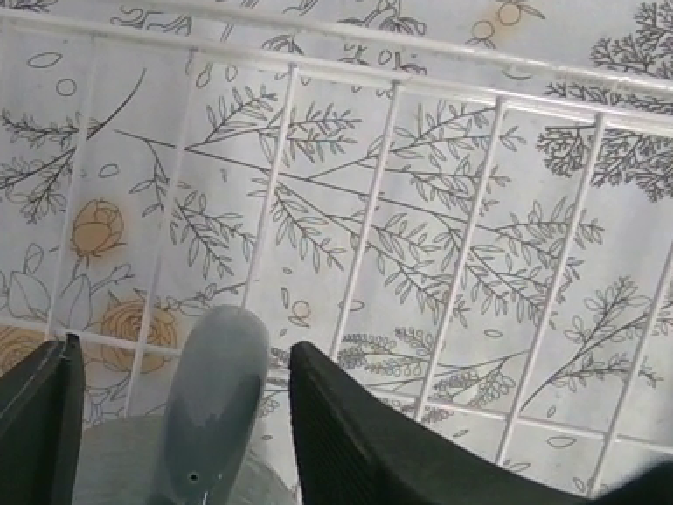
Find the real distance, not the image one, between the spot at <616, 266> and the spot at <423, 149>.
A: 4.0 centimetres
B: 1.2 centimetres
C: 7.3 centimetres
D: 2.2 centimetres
C: 7.3 centimetres
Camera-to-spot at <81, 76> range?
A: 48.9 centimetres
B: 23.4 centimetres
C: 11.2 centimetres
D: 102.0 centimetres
B: 23.4 centimetres
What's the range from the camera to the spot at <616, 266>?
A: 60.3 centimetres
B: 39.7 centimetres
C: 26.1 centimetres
C: 26.1 centimetres
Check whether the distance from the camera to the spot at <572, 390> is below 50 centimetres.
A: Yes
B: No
A: Yes
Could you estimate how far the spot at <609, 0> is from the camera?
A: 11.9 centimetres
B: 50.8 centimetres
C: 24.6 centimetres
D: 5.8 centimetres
C: 24.6 centimetres
